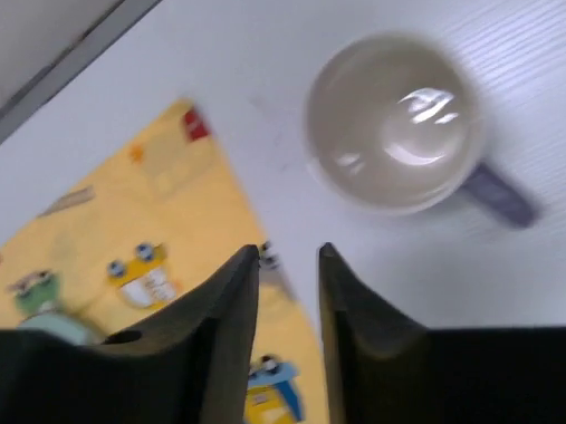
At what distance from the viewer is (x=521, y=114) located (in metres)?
0.26

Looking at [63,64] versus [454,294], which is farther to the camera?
[63,64]

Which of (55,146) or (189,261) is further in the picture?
(55,146)

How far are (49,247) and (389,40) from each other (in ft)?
1.34

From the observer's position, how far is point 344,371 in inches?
2.46

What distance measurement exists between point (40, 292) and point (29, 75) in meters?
0.23

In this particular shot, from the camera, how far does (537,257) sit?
10.42 inches

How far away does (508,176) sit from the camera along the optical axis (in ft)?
0.87

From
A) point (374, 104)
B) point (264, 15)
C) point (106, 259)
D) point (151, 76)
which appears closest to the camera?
point (374, 104)

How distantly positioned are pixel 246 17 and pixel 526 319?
289 millimetres

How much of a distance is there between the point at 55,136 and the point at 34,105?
0.04 m

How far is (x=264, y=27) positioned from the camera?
12.85 inches

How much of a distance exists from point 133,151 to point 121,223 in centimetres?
6.9

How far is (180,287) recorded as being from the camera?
0.39 m

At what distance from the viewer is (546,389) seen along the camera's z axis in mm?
30

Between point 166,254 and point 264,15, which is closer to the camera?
point 264,15

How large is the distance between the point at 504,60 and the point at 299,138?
0.14m

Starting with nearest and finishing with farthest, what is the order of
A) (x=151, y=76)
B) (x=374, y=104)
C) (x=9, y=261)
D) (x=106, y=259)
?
(x=374, y=104) → (x=151, y=76) → (x=106, y=259) → (x=9, y=261)

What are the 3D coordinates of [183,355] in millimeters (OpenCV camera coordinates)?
(-14, 20, 64)

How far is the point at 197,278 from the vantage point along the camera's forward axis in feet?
1.26

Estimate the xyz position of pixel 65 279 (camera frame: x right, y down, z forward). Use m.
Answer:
(-0.222, 0.069, 0.462)

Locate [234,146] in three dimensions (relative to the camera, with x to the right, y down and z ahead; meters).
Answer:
(-0.038, -0.052, 0.351)

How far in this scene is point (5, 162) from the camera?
487 mm
